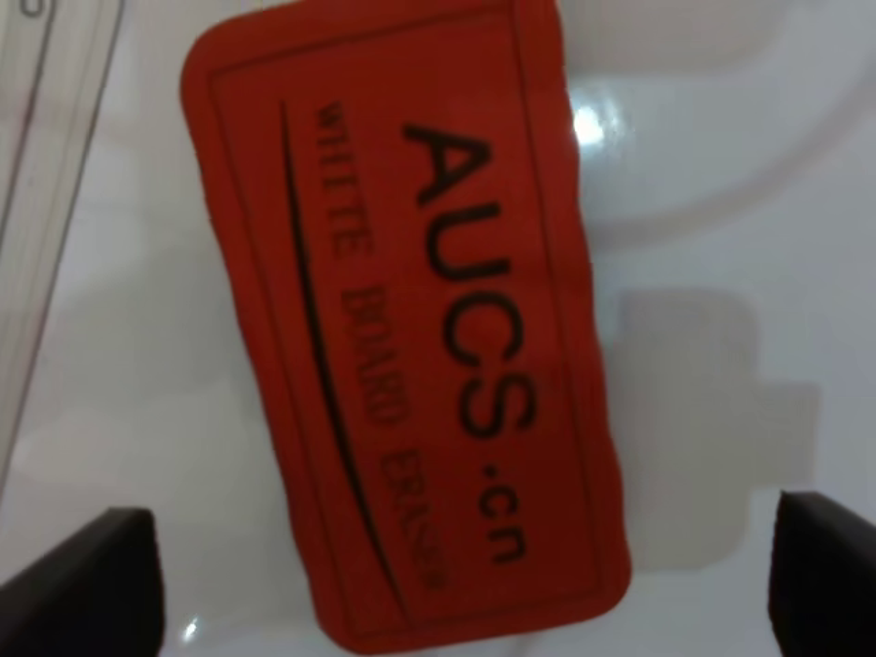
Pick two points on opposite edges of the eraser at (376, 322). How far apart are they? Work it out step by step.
Physical size: about 5.4 cm
Edges: (245, 340), (592, 293)
Size in the image = sqrt((592 - 245)^2 + (340 - 293)^2) = 350 px
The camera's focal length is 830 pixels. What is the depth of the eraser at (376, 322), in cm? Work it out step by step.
Distance = focal length * physical size / size in the image = 830 * 5.4 / 350 = 12.8 cm
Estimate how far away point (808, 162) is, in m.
0.14
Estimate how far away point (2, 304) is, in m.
0.16
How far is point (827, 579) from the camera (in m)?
0.10
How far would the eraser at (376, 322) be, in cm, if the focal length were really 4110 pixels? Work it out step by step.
Distance = focal length * physical size / size in the image = 4110 * 5.4 / 350 = 63.4 cm
